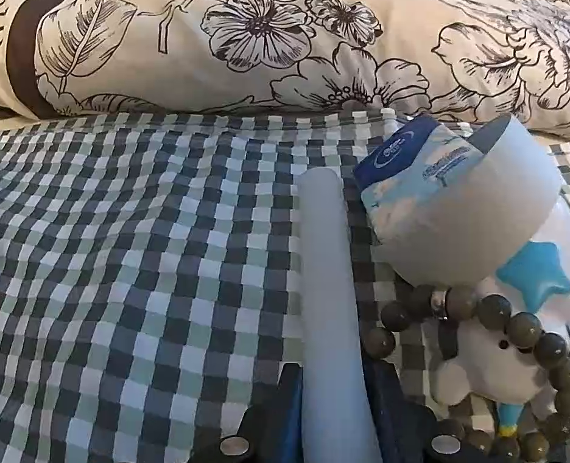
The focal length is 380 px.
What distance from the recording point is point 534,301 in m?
0.10

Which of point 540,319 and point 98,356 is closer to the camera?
point 540,319

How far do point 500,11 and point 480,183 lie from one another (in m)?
0.21

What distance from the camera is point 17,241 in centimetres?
17.0

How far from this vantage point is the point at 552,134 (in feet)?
0.76

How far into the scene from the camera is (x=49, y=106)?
0.25 metres

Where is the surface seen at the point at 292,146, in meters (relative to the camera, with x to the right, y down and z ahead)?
(0.003, -0.050, 0.220)

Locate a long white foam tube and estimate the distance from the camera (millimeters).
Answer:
(328, 278), 134 millimeters

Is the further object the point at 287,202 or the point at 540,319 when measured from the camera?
the point at 287,202

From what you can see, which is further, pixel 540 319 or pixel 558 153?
pixel 558 153

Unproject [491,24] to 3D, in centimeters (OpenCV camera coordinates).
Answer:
(13.6, -15.3, 20.7)

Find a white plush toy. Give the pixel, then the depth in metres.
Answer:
(496,362), 0.102 metres

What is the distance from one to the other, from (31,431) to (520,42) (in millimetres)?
352

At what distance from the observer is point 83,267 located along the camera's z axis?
0.521 ft

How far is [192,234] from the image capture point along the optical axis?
169 mm

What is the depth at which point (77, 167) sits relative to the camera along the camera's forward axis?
0.21 m

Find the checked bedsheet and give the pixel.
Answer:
(137, 260)

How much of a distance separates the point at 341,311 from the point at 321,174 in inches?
3.07

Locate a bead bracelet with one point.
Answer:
(523, 329)

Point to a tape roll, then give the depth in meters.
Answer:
(460,204), 0.105 meters

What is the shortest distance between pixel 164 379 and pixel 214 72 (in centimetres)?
18.0

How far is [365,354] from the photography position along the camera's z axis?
4.82 inches
